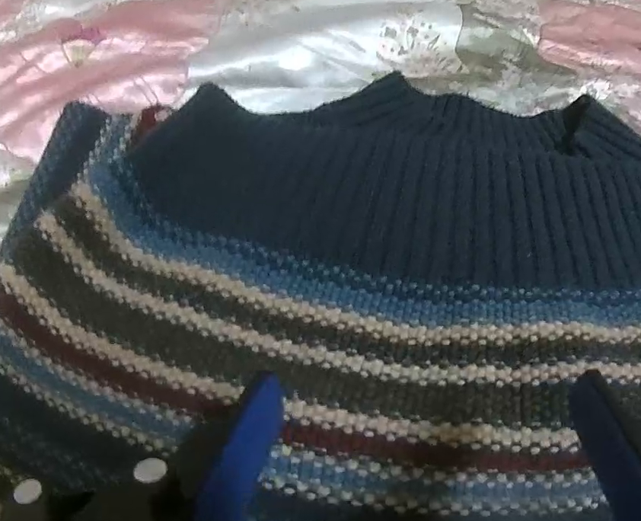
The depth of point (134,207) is 194 mm.
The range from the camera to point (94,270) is 187 mm.
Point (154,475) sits 77 mm from the camera.
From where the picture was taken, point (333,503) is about 138 mm away.
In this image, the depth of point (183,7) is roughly 307 mm.
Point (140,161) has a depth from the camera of 197 mm.
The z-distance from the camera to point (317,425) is 153 mm.
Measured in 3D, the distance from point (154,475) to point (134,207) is 141 mm.
